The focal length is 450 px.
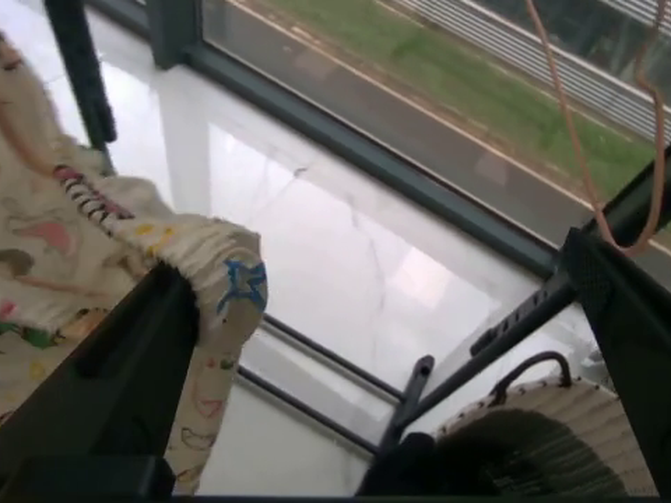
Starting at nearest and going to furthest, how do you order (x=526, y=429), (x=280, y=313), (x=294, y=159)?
(x=526, y=429) < (x=280, y=313) < (x=294, y=159)

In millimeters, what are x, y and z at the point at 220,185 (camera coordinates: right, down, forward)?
(-351, -203, 1385)

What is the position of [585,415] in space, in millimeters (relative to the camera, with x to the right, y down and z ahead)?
(447, 294, 786)

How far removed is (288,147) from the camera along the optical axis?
4.995 ft

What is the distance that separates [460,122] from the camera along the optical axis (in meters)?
1.317

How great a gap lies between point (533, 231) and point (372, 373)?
0.733m

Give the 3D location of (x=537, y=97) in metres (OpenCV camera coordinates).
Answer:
(0.526, -0.404, 1.150)

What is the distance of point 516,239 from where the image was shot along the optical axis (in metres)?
1.447

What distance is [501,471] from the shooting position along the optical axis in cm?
100.3

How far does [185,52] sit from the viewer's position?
5.224 ft

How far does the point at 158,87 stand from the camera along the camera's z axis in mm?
1563

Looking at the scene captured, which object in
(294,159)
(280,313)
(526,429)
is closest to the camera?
(526,429)

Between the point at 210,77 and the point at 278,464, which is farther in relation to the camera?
the point at 210,77

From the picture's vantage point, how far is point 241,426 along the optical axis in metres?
1.039

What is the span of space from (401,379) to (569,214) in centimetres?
71.9

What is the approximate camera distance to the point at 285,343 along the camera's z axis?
1160 millimetres

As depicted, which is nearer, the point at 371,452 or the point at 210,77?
the point at 371,452

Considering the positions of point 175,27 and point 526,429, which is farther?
point 175,27

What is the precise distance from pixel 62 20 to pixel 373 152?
1.027 meters

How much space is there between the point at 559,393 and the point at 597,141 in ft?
2.390

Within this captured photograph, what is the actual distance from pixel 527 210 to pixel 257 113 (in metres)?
0.962

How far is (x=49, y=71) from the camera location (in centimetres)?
148.6

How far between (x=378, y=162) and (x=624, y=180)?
724 millimetres
